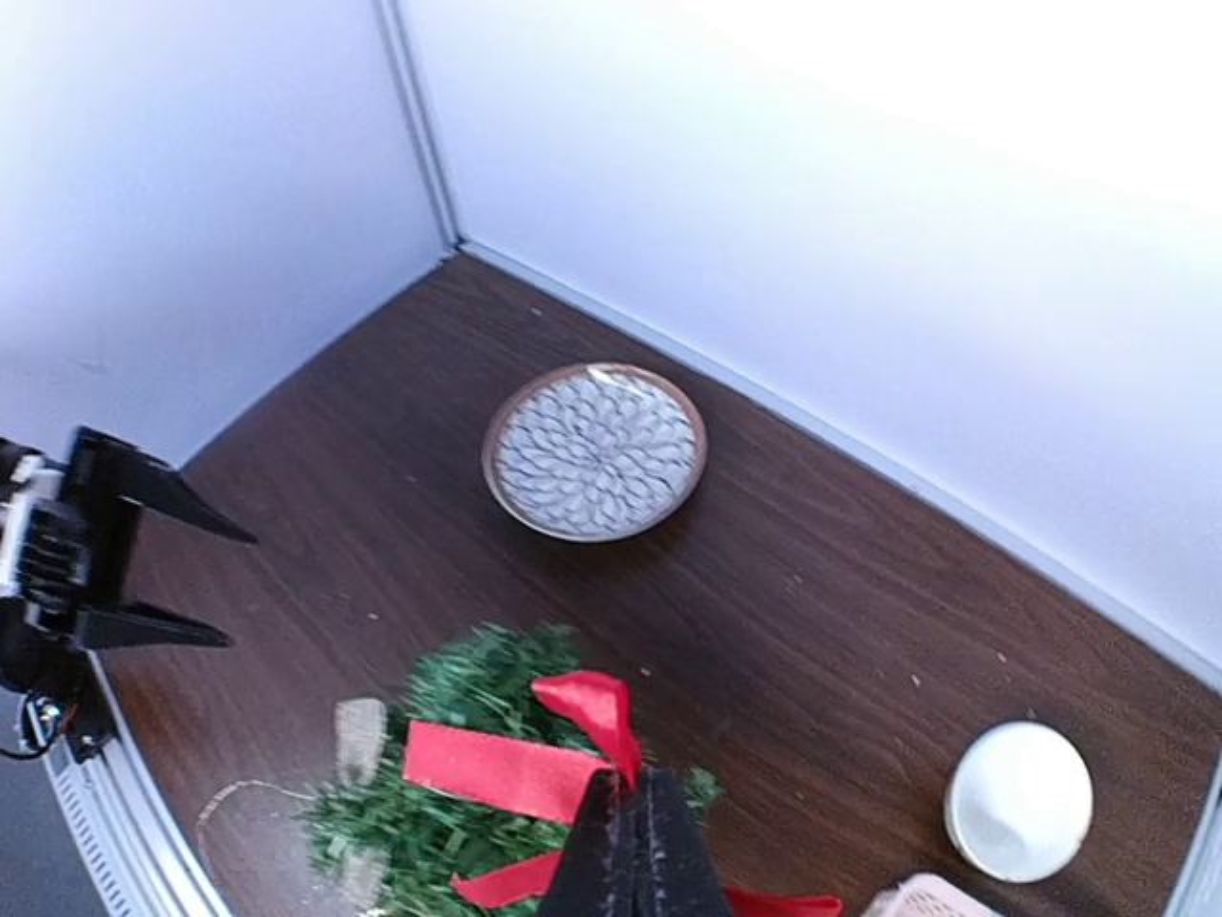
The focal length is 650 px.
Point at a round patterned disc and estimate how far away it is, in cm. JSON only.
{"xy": [596, 449], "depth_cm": 63.4}
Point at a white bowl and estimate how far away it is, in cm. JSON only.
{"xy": [1020, 797], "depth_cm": 38.1}
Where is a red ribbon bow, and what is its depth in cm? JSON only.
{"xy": [537, 782], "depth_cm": 10.3}
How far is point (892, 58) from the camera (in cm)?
36.0
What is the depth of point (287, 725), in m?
0.489
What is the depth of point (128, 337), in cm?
60.2
